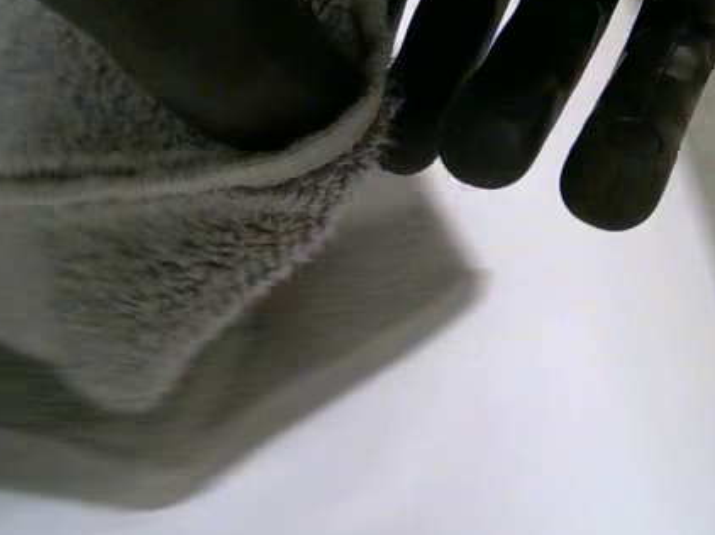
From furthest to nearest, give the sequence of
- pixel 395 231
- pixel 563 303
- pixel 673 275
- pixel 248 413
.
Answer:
1. pixel 673 275
2. pixel 563 303
3. pixel 395 231
4. pixel 248 413

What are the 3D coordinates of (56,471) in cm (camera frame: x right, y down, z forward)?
(-9.8, 6.6, 22.7)

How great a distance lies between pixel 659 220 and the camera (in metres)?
0.541

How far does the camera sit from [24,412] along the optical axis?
0.225m

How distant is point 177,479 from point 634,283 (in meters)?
0.368

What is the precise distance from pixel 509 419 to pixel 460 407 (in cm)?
3.9

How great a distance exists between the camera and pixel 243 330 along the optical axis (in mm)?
278

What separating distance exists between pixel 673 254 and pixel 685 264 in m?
0.020

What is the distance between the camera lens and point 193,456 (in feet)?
0.841

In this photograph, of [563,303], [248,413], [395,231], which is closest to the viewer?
[248,413]

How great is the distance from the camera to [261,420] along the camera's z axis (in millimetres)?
276

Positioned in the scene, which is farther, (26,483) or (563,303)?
(563,303)

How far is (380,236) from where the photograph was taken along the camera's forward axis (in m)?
0.336

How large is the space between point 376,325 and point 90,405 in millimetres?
134

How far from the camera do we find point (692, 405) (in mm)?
503

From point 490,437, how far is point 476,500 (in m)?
0.033

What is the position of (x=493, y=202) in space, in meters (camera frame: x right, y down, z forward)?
(0.084, -0.040, 0.404)

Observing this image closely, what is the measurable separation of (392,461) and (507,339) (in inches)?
4.30

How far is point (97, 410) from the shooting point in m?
0.238

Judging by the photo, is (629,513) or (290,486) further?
(629,513)

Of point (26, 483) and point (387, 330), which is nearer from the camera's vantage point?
point (26, 483)

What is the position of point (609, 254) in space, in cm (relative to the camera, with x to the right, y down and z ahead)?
(18.3, -0.9, 47.5)

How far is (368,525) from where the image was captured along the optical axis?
0.971 ft
